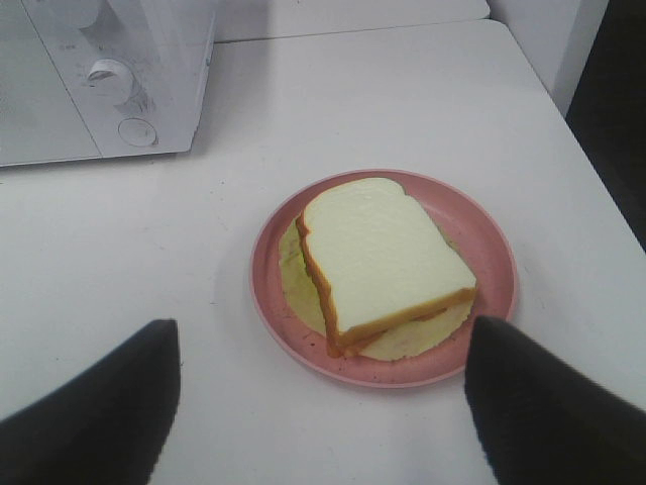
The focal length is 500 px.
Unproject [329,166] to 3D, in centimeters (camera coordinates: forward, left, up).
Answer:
(52.0, -0.7, 5.8)

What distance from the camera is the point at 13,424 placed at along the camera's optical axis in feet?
0.243

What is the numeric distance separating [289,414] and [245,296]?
0.351 ft

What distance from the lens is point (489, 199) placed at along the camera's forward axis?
1.559 ft

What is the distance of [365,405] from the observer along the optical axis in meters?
0.355

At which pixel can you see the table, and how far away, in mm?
[333, 101], 594 mm

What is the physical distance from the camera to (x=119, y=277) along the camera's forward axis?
44.6 centimetres

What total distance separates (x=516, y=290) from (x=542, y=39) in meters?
0.344

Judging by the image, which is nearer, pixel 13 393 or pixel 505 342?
pixel 505 342

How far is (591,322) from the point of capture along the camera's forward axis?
387 millimetres

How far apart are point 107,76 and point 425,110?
33.0cm

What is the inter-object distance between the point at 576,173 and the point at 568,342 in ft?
0.621

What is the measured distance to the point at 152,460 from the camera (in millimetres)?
104

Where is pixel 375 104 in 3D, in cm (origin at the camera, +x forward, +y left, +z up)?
(58.4, -6.2, 13.7)

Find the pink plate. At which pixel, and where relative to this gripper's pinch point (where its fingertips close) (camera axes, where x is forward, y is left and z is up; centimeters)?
(495, 254), offset (29.1, -14.0, 0.6)

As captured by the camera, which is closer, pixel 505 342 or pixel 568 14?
pixel 505 342

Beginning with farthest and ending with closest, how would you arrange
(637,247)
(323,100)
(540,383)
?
(323,100)
(637,247)
(540,383)

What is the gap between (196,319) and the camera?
41.1cm

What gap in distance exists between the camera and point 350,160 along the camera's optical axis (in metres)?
0.524
